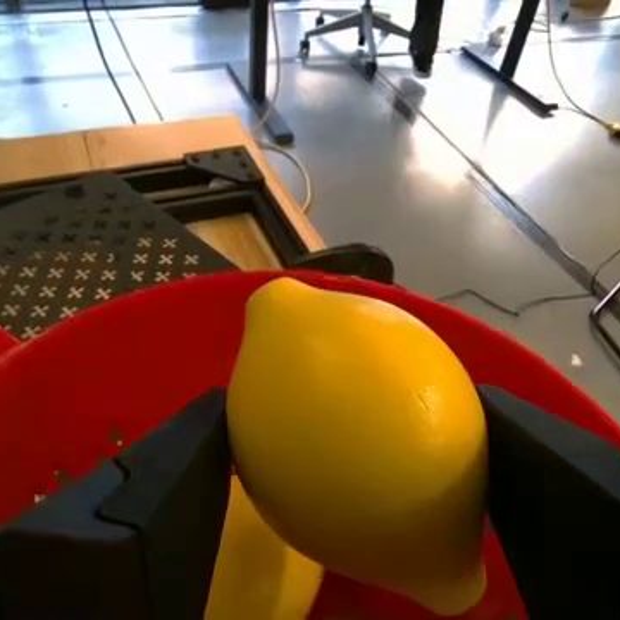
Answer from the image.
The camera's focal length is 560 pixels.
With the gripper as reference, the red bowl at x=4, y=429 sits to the left.
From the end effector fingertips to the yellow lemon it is 2.9 cm.
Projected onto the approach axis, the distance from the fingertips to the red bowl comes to 0.5 cm.
